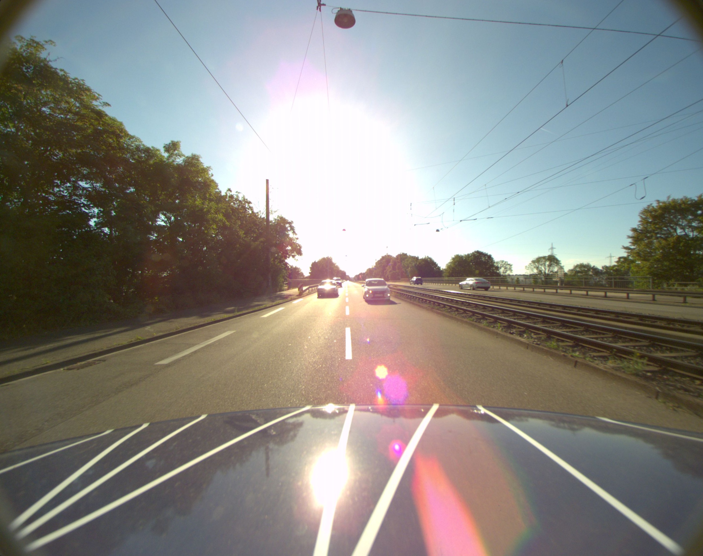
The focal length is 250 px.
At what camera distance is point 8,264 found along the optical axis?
667 cm

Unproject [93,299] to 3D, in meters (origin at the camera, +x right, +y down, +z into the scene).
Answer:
(-9.42, 0.66, 8.98)

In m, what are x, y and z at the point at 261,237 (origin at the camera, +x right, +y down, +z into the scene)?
(-9.55, -4.48, 25.73)

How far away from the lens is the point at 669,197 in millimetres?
20224

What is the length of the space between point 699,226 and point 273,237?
123ft

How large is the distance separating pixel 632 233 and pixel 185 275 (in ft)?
113

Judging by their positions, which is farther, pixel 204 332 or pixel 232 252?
pixel 232 252

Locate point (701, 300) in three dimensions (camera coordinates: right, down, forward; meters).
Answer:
(21.02, 1.19, 14.89)

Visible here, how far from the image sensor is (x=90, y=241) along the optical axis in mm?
8562

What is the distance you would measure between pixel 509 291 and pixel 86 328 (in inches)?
1233

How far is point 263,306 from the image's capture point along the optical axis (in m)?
14.9

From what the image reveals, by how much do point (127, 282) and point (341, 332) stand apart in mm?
14874

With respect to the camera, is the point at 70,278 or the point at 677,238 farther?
the point at 677,238

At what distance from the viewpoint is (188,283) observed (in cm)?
1538

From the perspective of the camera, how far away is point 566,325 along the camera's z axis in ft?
24.6

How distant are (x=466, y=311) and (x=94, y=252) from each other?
14694 millimetres

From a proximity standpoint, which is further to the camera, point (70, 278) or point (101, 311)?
point (101, 311)

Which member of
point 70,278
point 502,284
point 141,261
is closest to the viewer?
point 70,278

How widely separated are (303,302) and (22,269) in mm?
12041

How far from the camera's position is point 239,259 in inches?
751

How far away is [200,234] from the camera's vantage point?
52.2 feet

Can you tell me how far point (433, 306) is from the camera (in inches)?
508

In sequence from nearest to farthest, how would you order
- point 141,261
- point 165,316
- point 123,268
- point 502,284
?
point 165,316 → point 141,261 → point 123,268 → point 502,284
